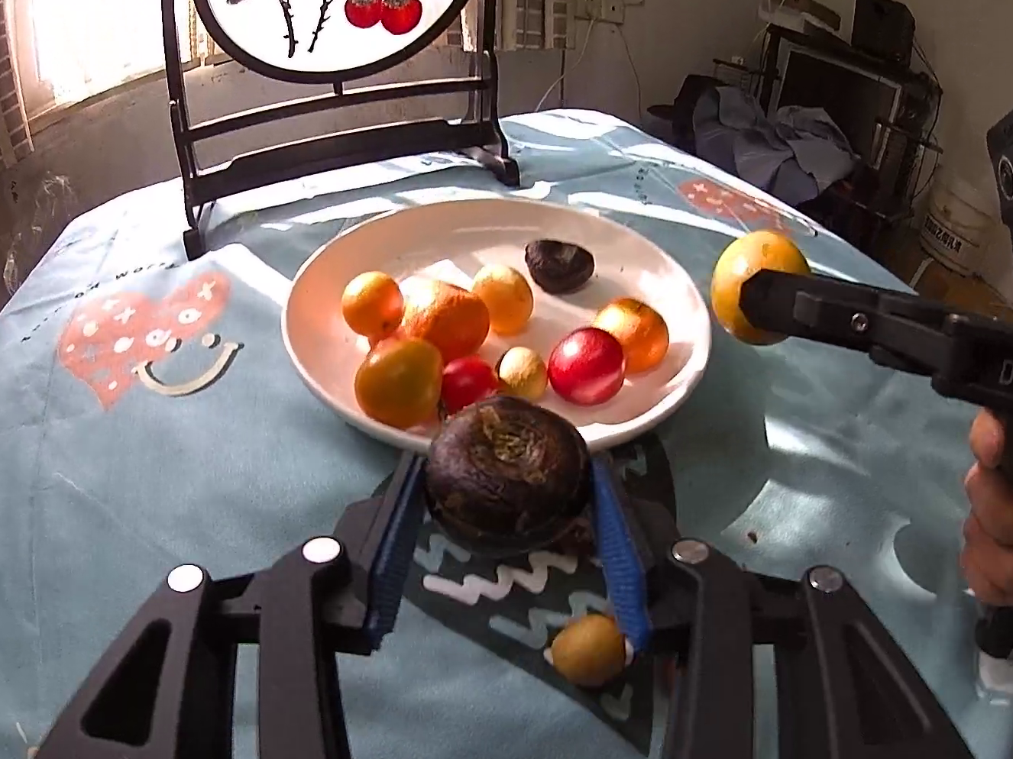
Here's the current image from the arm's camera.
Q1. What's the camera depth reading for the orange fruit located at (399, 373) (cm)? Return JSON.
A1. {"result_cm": 19.7}

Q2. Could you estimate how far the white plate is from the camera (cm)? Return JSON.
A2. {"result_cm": 36.3}

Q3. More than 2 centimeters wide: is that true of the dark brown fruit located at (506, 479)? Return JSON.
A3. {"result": true}

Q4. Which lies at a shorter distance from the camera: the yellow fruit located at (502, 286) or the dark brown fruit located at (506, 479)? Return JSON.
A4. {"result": "dark brown fruit"}

